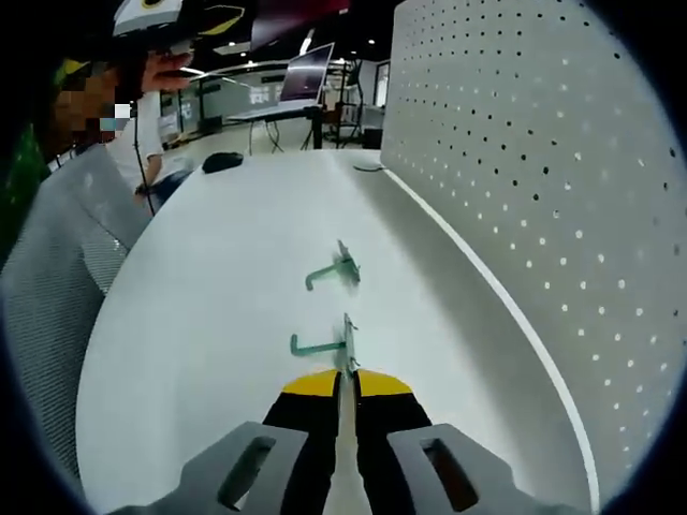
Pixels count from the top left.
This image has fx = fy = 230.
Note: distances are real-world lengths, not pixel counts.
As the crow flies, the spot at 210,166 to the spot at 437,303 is 19.7 in.
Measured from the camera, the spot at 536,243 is 5.5 in away.
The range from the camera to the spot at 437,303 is 7.1 in.
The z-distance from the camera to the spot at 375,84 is 206.5 in.
